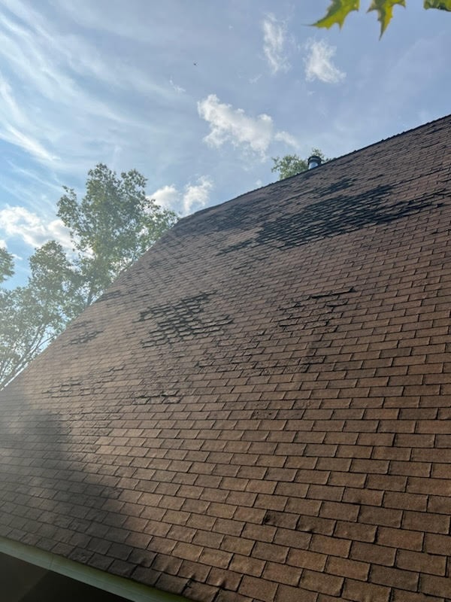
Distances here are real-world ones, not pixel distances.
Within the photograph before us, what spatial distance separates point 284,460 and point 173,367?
252 cm

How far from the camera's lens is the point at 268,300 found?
5.75 meters

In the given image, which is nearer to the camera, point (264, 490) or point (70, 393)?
point (264, 490)

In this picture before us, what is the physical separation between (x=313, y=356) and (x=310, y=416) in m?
0.83

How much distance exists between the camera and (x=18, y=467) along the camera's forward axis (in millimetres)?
5207

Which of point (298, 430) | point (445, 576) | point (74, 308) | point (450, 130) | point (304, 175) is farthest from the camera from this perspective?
point (74, 308)

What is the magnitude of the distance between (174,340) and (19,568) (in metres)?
3.32

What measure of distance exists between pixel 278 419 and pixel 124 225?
3091cm

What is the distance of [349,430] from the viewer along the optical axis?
3.26 m

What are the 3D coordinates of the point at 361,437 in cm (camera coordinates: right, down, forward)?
(108, 109, 315)

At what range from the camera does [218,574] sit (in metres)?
2.73

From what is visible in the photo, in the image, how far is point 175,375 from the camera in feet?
17.4

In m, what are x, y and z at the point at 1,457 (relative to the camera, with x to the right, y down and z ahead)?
(-3.18, 2.22, 5.59)

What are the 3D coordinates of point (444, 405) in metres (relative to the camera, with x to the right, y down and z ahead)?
(1.67, 0.79, 2.99)

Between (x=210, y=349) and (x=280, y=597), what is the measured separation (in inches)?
128

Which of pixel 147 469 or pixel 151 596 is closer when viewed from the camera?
pixel 151 596

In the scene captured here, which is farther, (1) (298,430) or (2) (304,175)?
(2) (304,175)

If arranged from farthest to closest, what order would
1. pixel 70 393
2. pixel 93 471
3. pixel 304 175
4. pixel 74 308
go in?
pixel 74 308, pixel 304 175, pixel 70 393, pixel 93 471

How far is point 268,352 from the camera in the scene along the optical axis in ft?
15.4

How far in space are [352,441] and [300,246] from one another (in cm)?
418

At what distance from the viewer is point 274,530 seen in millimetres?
2836

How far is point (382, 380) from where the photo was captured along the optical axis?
3.52 meters

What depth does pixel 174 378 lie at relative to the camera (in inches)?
206
